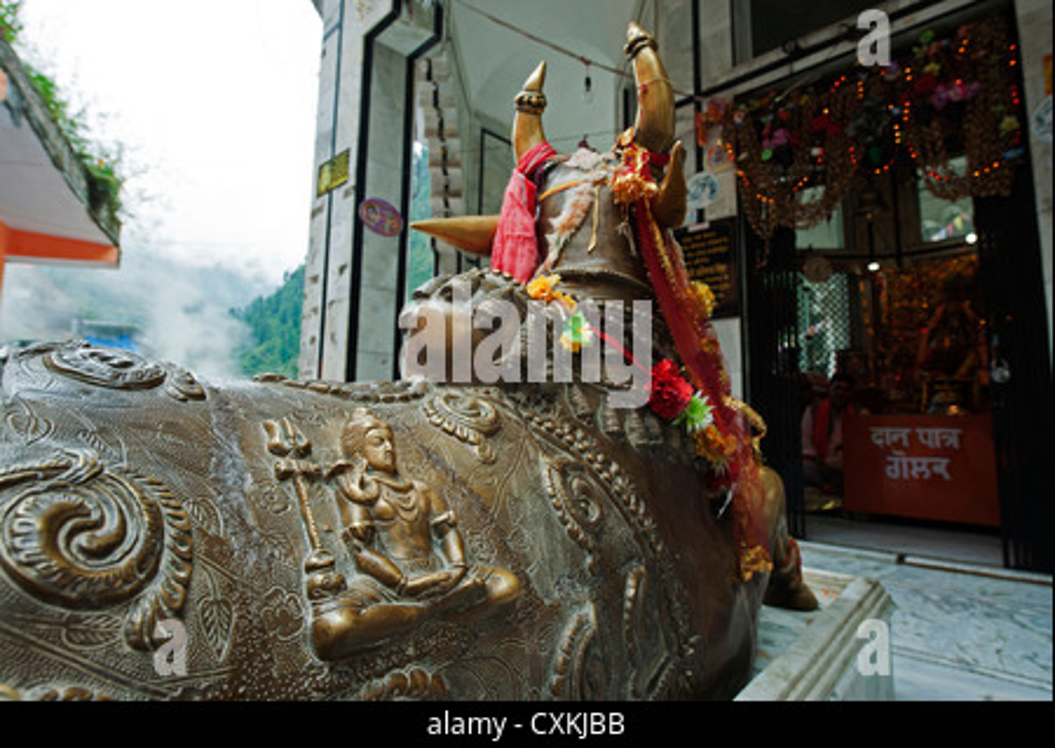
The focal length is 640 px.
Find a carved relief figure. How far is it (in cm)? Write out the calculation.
Location: (397, 549)
Opposite edges: (359, 409), (418, 624)
Apparent span = sqrt((418 - 359)^2 + (624 - 409)^2) = 223 px
Actual span: about 27.3 cm
Depth = focal length * actual span / apparent span = 640 * 27.3 / 223 = 78.3 cm
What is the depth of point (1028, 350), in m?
2.812
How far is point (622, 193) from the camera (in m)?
1.282
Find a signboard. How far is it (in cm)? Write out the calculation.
Location: (922, 467)
Opposite edges: (845, 456), (995, 477)
Apparent span = sqrt((995 - 845)^2 + (477 - 456)^2) = 151 px
Actual span: about 89.1 cm
Depth = focal length * actual span / apparent span = 640 * 89.1 / 151 = 377.6 cm
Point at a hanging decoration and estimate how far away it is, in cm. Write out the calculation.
Location: (880, 127)
Opposite edges: (737, 170), (1018, 90)
Apparent span = sqrt((1018 - 737)^2 + (170 - 90)^2) = 292 px
Actual span: about 148.6 cm
Depth = focal length * actual span / apparent span = 640 * 148.6 / 292 = 325.7 cm
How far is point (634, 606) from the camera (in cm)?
95.6
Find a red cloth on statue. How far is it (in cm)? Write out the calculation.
Location: (519, 219)
Opposite edges: (512, 275), (535, 146)
Apparent span = sqrt((535 - 512)^2 + (275 - 146)^2) = 131 px
Actual span: about 28.4 cm
Depth = focal length * actual span / apparent span = 640 * 28.4 / 131 = 138.7 cm
